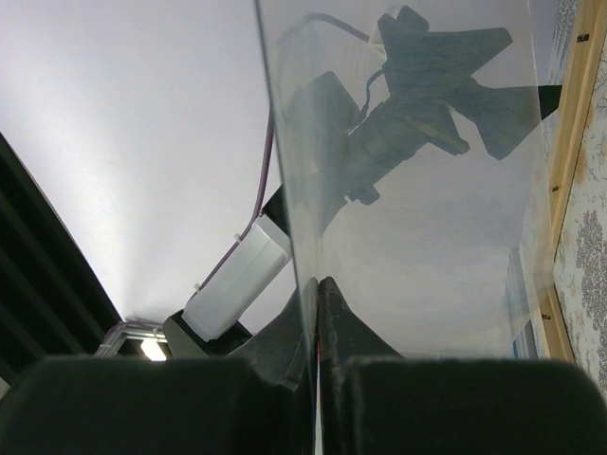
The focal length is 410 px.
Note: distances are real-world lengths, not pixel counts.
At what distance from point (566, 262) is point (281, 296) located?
2.007 feet

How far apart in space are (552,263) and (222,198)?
1.748 ft

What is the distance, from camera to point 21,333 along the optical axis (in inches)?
78.78

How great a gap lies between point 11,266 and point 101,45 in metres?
1.768

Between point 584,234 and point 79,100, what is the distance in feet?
2.427

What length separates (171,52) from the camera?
0.591 meters

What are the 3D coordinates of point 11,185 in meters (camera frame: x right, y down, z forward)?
(-1.358, -0.196, 1.955)

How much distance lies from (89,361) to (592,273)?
0.332 meters

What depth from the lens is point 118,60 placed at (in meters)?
0.625

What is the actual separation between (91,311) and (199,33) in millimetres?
2251

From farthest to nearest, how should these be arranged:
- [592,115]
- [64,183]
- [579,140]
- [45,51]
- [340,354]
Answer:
[64,183]
[45,51]
[579,140]
[592,115]
[340,354]

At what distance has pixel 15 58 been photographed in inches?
26.77

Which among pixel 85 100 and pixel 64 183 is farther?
pixel 64 183

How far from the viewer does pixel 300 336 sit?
88mm

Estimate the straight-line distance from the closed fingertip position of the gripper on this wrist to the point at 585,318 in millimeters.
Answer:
253

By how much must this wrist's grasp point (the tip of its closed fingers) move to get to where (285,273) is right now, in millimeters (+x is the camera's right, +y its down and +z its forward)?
(-42, 72, 675)

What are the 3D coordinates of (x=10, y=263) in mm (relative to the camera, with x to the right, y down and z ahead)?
(-1360, 171, 1947)

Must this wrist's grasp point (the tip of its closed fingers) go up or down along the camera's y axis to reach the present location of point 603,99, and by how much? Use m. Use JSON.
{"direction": "up", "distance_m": 0.106}

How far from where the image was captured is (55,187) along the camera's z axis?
0.863m

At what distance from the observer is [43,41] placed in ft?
2.111

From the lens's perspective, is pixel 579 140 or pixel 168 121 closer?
pixel 579 140

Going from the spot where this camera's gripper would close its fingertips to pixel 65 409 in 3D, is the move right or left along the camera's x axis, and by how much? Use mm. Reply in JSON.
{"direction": "left", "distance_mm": 24}

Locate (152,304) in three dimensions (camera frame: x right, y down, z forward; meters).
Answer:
(-0.377, 0.194, 1.038)

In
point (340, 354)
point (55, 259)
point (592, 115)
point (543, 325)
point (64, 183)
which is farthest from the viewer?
point (55, 259)

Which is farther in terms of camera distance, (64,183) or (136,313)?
(136,313)

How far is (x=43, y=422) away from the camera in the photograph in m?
0.031

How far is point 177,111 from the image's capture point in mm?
652
